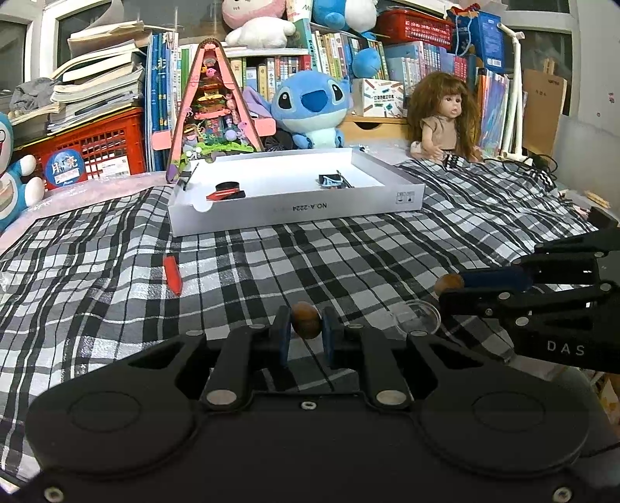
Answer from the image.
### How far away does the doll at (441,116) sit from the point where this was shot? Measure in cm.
58.1 centimeters

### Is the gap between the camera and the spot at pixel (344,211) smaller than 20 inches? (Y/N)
Y

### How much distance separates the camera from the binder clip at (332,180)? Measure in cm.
40.6 centimeters

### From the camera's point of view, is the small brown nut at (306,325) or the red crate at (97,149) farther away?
the red crate

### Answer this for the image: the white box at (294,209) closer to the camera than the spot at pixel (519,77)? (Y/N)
Y

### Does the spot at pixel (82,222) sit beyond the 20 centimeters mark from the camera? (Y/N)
Y

